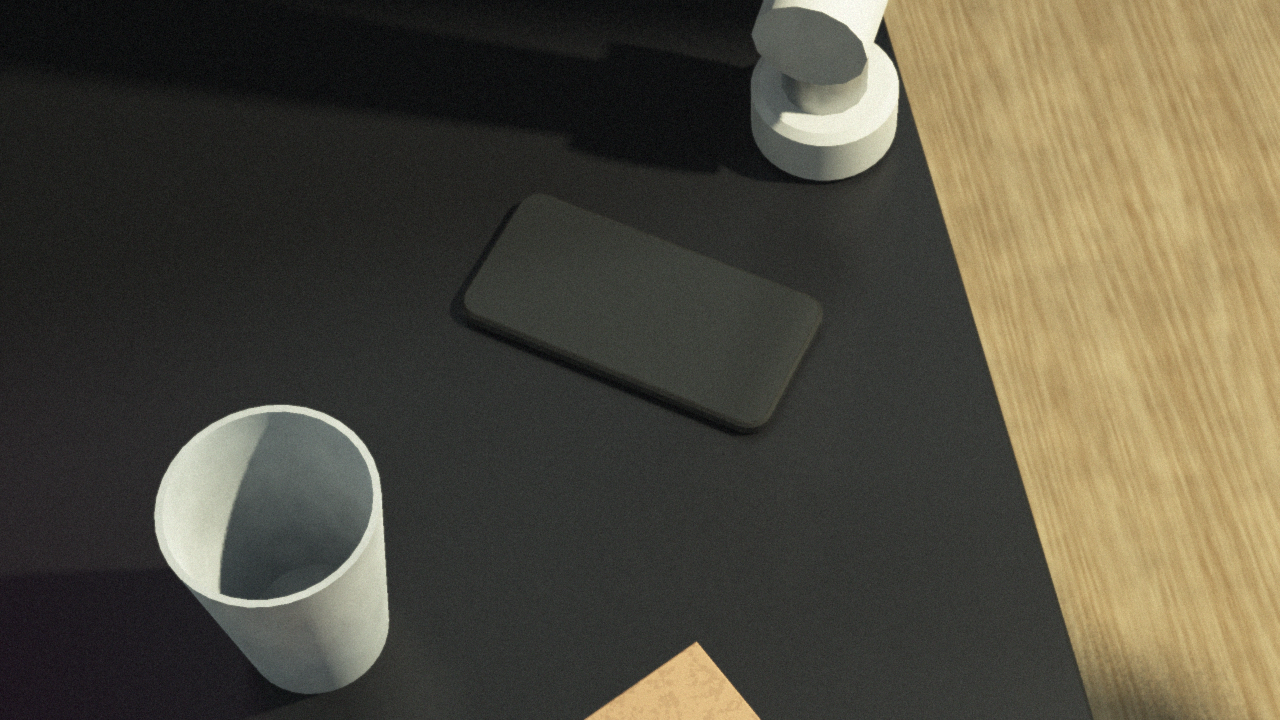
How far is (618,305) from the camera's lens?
1.069 meters

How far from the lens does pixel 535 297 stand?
107.3cm

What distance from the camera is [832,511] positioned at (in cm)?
102.0

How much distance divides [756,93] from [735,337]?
0.119 meters

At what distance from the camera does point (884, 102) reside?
3.564 ft

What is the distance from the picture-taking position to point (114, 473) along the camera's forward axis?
104.7cm

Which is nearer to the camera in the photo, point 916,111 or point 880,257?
point 880,257

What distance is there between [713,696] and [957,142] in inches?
44.57

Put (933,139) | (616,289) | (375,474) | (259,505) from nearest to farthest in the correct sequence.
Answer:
1. (375,474)
2. (259,505)
3. (616,289)
4. (933,139)

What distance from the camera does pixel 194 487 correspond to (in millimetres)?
934

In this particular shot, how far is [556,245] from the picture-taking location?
3.567ft

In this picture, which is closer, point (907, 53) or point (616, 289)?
point (616, 289)

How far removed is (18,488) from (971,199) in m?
1.095

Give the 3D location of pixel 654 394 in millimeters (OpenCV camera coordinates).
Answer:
(6, 15, 1049)

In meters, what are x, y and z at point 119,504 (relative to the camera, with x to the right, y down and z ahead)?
(-0.227, 0.063, 1.039)

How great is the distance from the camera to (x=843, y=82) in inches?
41.10

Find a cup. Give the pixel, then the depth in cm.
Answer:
[282,538], 99.5 cm

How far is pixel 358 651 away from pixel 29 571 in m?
0.161
